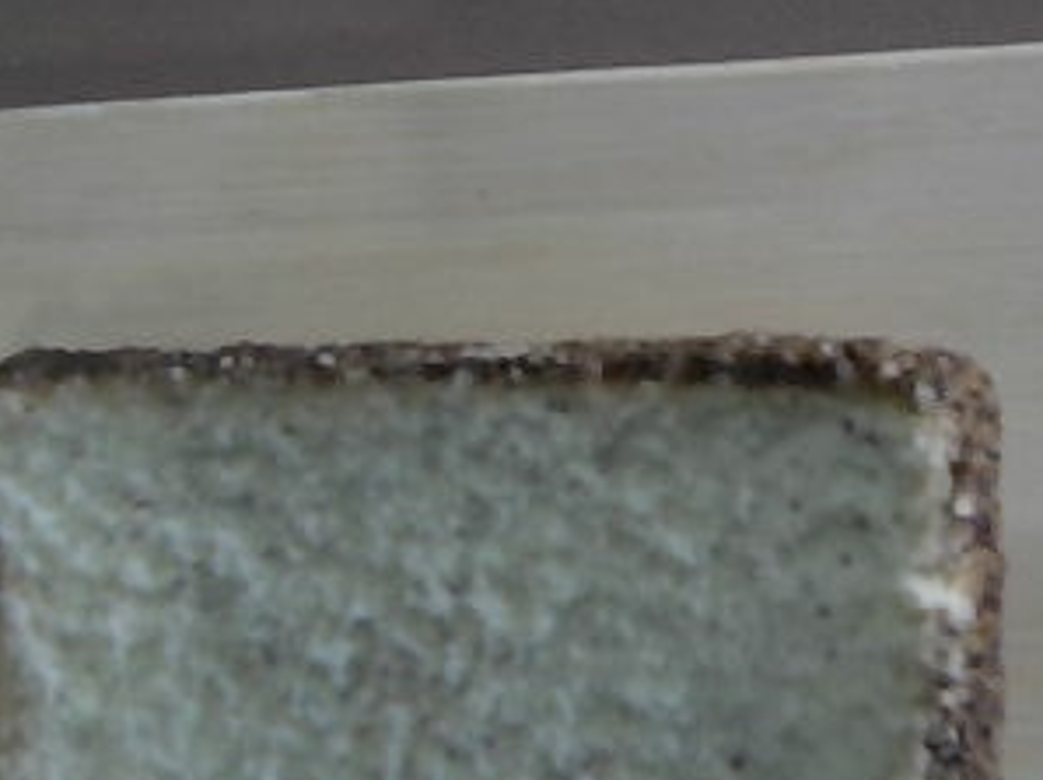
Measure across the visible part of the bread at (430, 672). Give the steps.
Physical span ≈ 8.4 cm
Edges: (13, 681), (1000, 661)
Span in the image = √((1000 - 13)² + (681 - 661)²) = 987 px
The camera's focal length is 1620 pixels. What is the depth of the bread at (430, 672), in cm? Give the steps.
Depth = focal length × physical span / span in the image = 1620 × 8.4 / 987 = 13.8 cm
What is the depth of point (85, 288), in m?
0.188
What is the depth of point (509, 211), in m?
0.185
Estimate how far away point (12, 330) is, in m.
0.188
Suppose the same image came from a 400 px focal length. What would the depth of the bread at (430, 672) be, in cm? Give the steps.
Depth = focal length × physical span / span in the image = 400 × 8.4 / 987 = 3.4 cm
